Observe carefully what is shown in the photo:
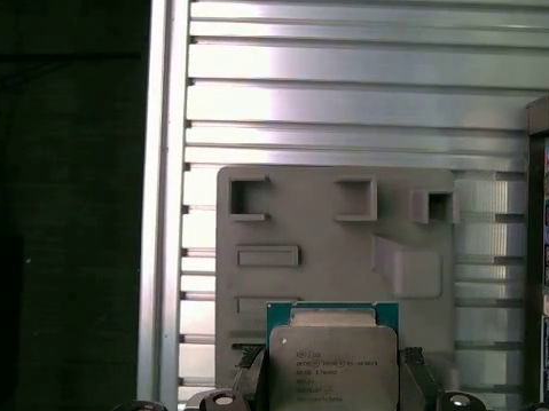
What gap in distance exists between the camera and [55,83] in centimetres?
129.9

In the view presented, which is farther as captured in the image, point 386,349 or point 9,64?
point 9,64

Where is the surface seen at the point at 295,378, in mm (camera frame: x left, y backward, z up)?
(-7, -153, -57)

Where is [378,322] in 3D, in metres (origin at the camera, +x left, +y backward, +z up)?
(-0.038, -0.163, -0.042)

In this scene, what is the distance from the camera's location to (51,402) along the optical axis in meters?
1.306

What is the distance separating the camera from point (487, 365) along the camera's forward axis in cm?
41.4

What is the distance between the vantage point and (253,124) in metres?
0.426

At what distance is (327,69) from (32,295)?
1201 mm

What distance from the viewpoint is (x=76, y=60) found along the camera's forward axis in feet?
4.175

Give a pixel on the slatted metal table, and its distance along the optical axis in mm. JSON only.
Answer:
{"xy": [340, 45], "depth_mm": 417}

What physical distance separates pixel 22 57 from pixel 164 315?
1067mm

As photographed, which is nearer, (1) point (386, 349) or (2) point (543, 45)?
(1) point (386, 349)

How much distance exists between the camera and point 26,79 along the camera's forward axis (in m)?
1.292

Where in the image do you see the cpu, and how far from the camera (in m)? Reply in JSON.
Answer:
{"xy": [331, 381], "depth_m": 0.151}

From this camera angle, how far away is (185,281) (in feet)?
1.409

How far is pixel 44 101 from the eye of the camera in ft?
4.273

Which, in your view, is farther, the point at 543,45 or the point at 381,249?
the point at 543,45

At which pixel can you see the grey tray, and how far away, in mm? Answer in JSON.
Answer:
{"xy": [335, 239], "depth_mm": 413}

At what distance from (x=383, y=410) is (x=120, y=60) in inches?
51.64

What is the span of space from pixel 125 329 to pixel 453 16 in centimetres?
117.1
